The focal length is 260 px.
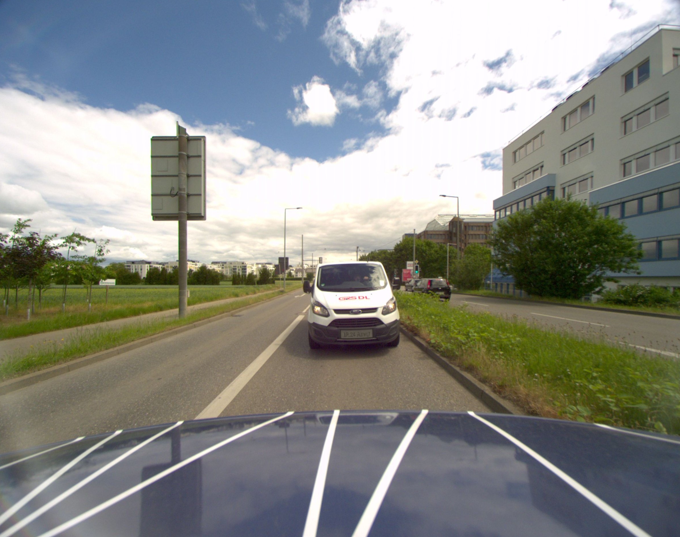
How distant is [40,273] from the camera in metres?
15.7

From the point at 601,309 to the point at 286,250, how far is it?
27412mm

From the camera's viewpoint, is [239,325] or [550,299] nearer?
[239,325]

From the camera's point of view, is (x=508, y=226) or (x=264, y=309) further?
(x=508, y=226)

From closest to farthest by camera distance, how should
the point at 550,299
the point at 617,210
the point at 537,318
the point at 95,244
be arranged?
the point at 537,318, the point at 550,299, the point at 95,244, the point at 617,210

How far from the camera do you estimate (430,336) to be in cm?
568

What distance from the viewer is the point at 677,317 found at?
9034 millimetres

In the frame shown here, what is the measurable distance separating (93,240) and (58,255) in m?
3.57

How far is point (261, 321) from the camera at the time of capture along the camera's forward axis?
33.4ft

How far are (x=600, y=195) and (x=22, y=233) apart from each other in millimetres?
45355

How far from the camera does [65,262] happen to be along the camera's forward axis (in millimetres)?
16520

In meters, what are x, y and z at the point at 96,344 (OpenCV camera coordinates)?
(-5.73, 1.79, 5.98)

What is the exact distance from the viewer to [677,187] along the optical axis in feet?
62.2

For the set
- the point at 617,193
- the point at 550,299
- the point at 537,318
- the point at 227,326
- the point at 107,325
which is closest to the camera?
the point at 227,326

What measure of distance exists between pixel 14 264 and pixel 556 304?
1139 inches

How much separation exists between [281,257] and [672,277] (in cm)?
3415

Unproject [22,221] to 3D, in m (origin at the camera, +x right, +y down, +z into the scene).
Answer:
(-21.18, -3.12, 17.30)

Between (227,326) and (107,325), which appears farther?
(107,325)

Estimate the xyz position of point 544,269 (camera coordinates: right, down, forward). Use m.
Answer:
(11.42, 0.10, 14.73)

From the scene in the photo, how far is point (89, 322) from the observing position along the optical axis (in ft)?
41.6

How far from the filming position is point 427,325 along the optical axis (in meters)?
6.76

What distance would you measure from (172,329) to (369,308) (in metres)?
6.46

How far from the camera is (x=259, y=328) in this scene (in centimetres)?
881
